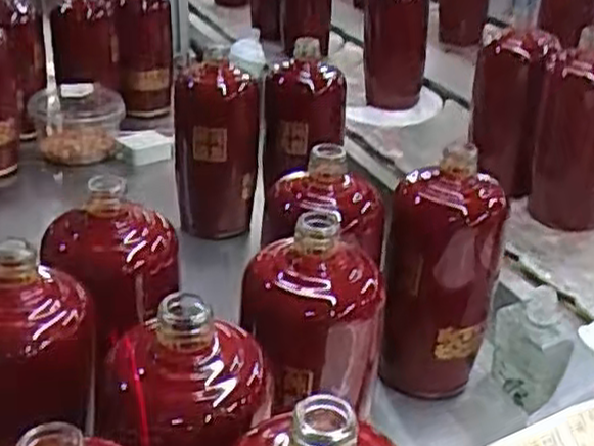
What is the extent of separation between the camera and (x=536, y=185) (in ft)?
2.712

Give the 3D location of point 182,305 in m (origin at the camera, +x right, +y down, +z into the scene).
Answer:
(-0.053, 0.038, 0.363)

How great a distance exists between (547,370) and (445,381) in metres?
0.077

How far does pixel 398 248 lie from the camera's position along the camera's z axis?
1.886ft

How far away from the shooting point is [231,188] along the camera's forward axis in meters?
0.806

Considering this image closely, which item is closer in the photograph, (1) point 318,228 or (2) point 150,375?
(2) point 150,375

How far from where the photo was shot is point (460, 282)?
23.35 inches

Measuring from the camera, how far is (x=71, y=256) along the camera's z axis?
456mm

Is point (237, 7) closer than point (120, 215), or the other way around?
point (120, 215)

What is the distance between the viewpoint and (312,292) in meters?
0.427

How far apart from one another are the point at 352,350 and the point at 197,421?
126 mm

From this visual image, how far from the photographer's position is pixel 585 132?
2.508 feet

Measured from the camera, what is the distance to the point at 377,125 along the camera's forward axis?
1063mm

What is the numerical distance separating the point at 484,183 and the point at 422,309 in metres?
0.108

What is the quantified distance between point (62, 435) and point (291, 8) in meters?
1.219

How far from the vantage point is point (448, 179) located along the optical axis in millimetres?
556

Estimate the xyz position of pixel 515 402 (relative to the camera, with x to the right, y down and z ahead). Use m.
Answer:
(0.167, 0.137, 0.608)

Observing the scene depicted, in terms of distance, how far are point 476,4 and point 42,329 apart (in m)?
1.238

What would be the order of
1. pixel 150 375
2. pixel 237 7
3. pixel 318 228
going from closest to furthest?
pixel 150 375 < pixel 318 228 < pixel 237 7

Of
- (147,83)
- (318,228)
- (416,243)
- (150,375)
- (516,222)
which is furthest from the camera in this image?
(147,83)

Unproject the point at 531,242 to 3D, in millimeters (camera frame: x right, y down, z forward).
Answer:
(228, 19, 775)

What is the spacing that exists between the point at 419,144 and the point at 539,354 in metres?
0.516

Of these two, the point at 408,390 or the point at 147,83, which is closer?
the point at 408,390
